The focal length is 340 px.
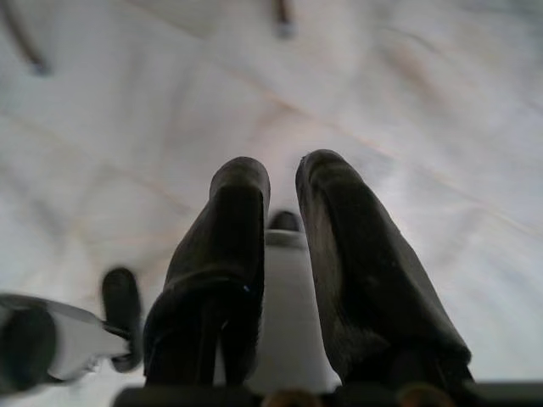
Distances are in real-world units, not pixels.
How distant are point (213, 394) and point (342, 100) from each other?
0.62 meters

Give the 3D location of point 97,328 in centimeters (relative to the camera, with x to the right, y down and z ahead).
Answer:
(-23.8, 17.6, 46.6)

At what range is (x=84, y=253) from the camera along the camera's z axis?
0.66 m

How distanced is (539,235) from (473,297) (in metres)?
0.17

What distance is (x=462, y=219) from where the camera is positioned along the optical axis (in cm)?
64.7

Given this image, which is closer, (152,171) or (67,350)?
(67,350)

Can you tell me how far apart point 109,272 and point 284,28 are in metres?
0.56

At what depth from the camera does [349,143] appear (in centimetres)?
63.9

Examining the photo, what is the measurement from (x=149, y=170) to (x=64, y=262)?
9.81 inches

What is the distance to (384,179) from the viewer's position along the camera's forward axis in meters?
0.64

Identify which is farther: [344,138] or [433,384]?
[344,138]

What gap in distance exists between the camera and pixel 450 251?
651mm

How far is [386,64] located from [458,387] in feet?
2.13

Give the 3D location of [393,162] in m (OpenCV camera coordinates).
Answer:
(0.230, -0.071, 0.641)

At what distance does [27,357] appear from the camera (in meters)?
0.34

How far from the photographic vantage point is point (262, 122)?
641mm

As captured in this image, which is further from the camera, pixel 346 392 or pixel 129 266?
pixel 129 266

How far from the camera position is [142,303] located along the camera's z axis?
0.66 meters

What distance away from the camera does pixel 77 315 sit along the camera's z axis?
0.42 m

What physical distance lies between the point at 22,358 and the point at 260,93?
519 millimetres

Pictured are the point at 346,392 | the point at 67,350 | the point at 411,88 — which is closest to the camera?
the point at 346,392

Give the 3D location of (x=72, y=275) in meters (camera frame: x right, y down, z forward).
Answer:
(-0.389, 0.148, 0.667)

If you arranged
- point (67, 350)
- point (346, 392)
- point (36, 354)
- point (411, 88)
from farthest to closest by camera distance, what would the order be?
point (411, 88)
point (67, 350)
point (36, 354)
point (346, 392)
